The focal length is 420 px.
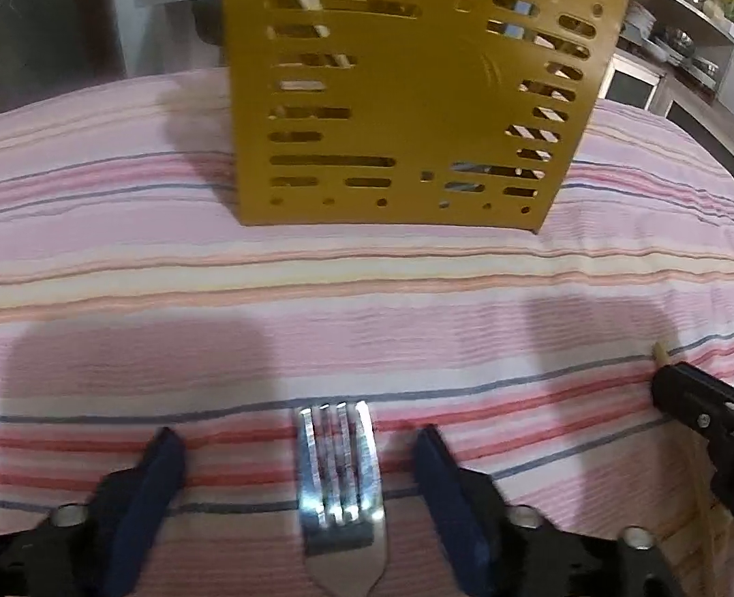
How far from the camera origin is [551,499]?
11.6 cm

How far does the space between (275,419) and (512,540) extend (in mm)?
76

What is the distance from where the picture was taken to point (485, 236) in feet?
0.627

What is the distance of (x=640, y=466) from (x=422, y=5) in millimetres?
177

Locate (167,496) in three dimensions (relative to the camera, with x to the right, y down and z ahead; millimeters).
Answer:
(-48, 49, 87)

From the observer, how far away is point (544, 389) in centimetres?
14.1

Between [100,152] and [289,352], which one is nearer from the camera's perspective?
[289,352]

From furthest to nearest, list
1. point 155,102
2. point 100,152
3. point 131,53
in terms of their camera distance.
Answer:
point 131,53, point 155,102, point 100,152

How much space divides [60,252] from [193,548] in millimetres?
135

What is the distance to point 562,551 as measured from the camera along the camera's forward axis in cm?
6.6

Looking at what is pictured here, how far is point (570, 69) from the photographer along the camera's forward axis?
0.460 ft

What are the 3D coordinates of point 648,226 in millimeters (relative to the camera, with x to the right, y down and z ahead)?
(186, -49, 227)

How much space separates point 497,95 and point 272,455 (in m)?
0.149

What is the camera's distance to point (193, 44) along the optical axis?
0.796 m

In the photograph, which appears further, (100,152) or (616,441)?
(100,152)

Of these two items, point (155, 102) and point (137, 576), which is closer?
point (137, 576)

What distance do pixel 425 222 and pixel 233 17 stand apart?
11.9 cm

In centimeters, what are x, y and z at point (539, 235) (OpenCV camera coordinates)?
(8.8, -3.3, 20.0)

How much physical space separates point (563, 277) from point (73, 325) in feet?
0.677

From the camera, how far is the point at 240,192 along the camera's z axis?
161 mm

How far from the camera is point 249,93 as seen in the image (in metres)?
0.129

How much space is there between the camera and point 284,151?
15.0 cm

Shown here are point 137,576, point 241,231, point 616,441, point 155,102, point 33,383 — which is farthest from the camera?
point 155,102
